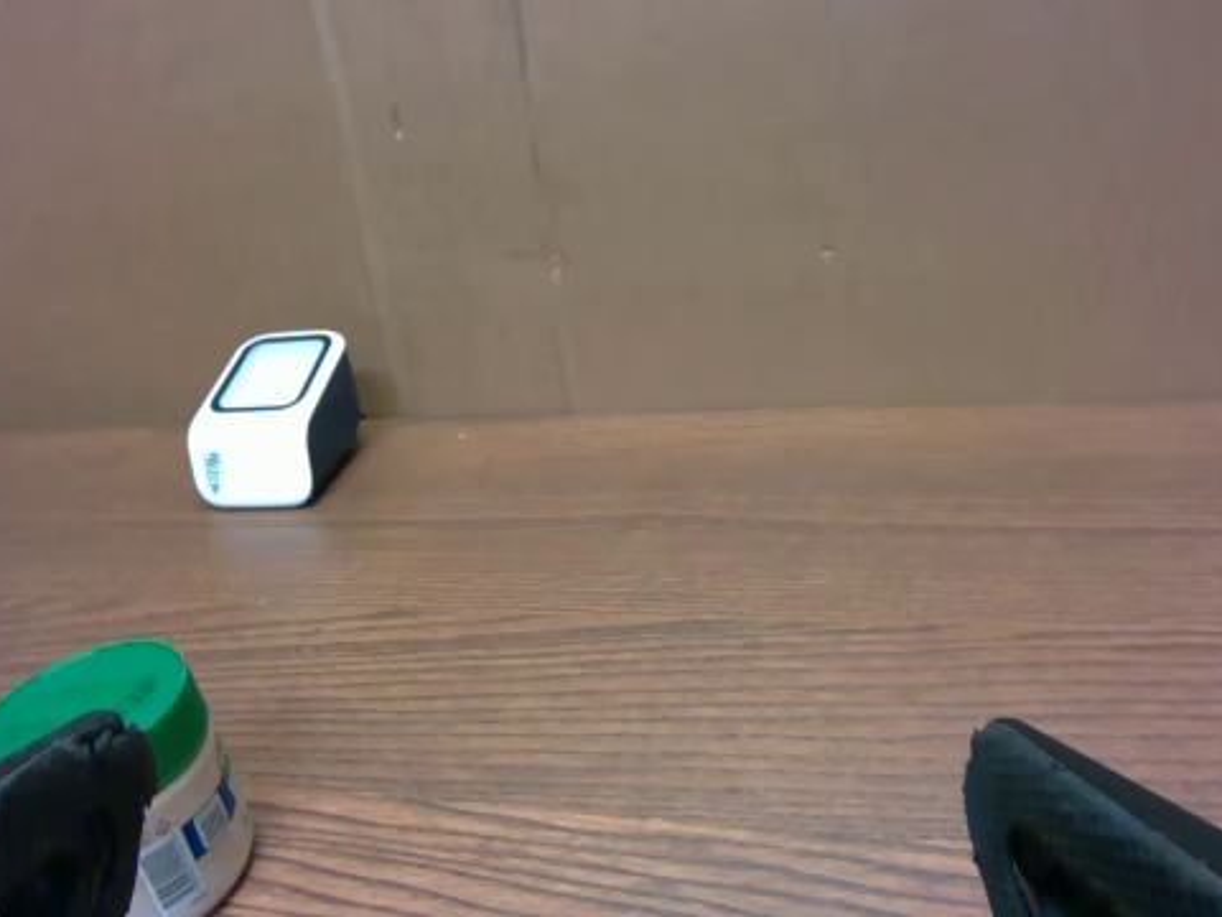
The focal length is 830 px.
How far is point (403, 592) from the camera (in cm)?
45.8
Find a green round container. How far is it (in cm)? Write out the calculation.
Position in the image: (131, 676)
Edges: (5, 697), (207, 723)
Size in the image = √((207 − 5)² + (723 − 697)²) = 204 px
True size ≈ 6.8 cm
Depth = focal length × true size / size in the image = 830 × 6.8 / 204 = 27.7 cm
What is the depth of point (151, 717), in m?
0.258
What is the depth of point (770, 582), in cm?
42.8
